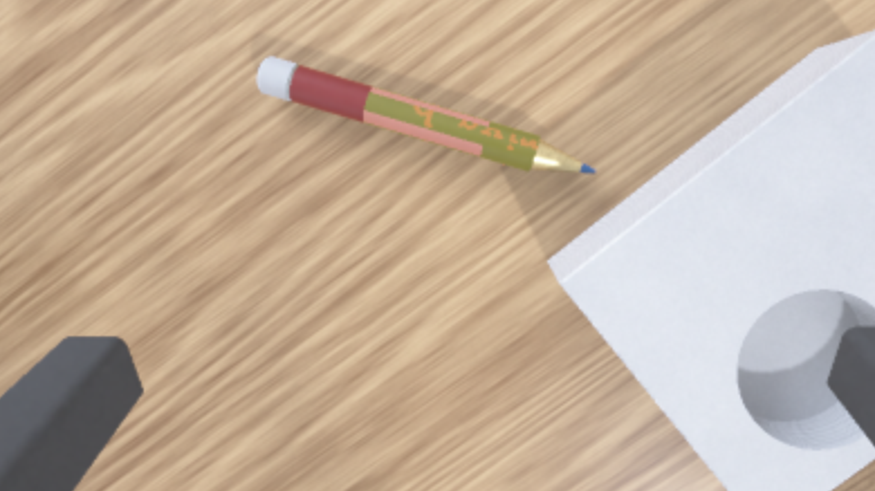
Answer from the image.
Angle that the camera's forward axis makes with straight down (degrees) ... 11 deg
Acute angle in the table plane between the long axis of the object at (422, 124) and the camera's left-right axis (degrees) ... 16 deg
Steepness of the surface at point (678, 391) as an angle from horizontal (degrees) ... 0 deg
